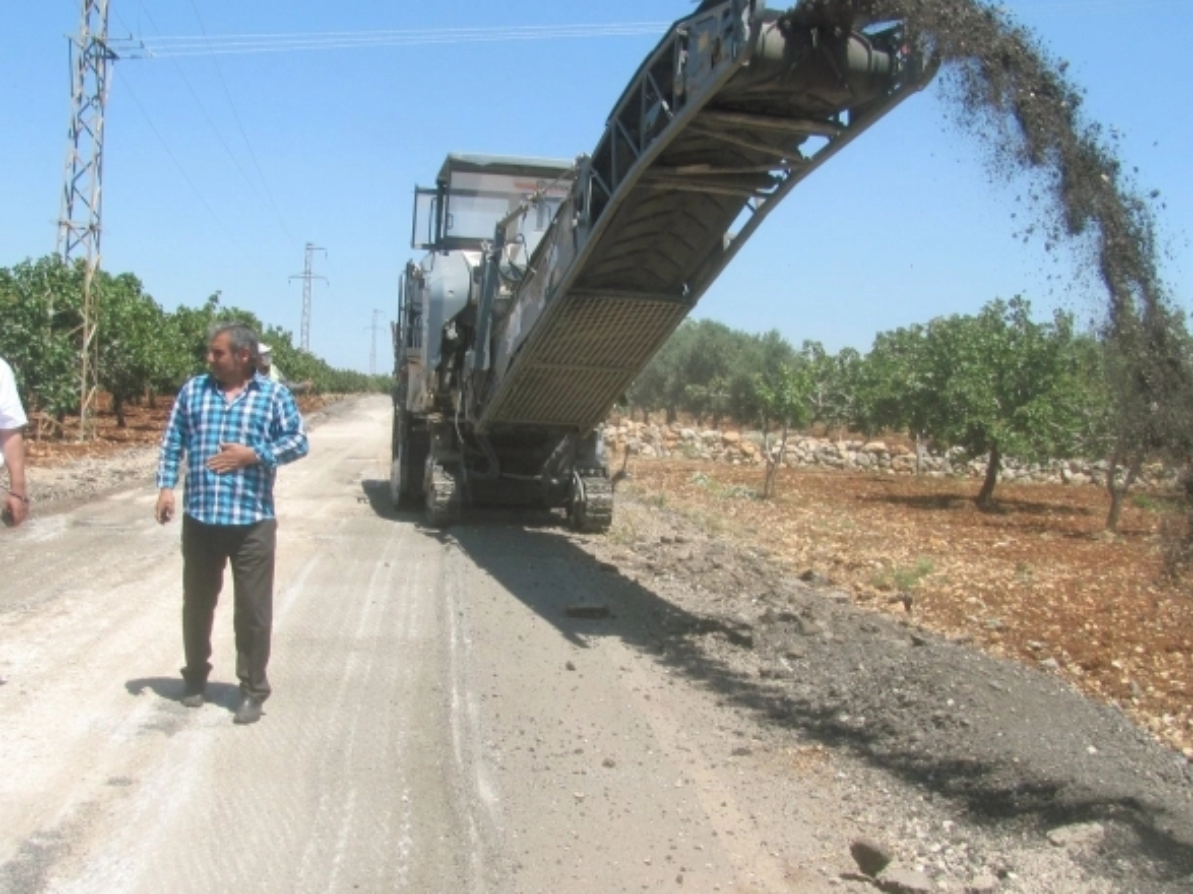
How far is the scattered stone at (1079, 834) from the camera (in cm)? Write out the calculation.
Opposite edges: (1047, 838), (1105, 832)
Real size ≈ 21.8 cm
Size in pixels = √((1105 - 1047)² + (838 - 832)²) = 58 px
Focal length ≈ 1190 px
Depth = focal length × real size / size in pixels = 1190 × 21.8 / 58 = 447.3 cm
